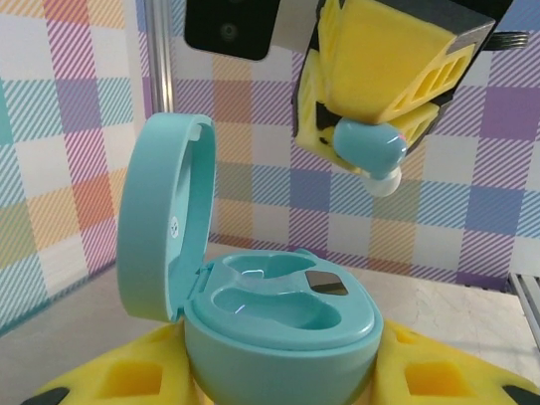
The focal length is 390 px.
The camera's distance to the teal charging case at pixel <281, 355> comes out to 6.0 centimeters.
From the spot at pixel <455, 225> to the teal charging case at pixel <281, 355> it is 76.3 centimeters.
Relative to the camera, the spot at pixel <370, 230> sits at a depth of 80.0 centimeters.
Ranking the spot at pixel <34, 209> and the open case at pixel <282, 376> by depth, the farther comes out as the spot at pixel <34, 209>.
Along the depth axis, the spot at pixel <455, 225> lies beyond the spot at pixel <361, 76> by 62.8 centimeters.
